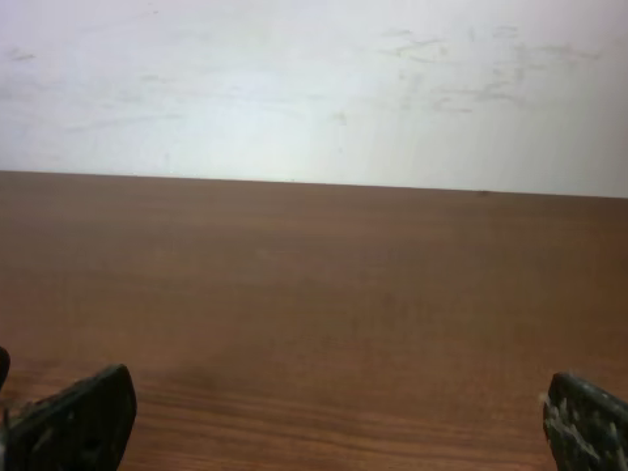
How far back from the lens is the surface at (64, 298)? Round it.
0.42 meters
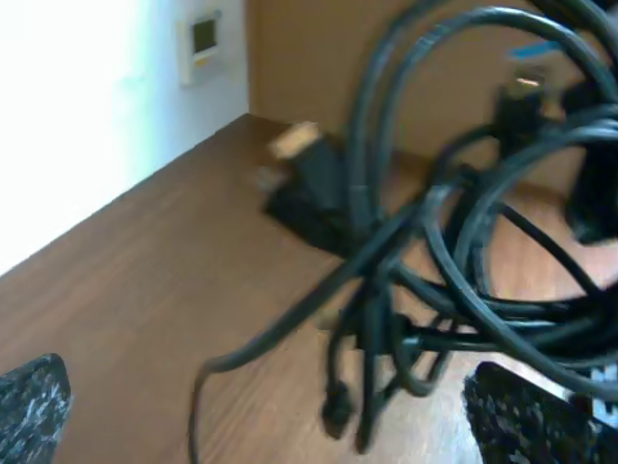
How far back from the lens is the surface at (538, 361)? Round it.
0.13 meters
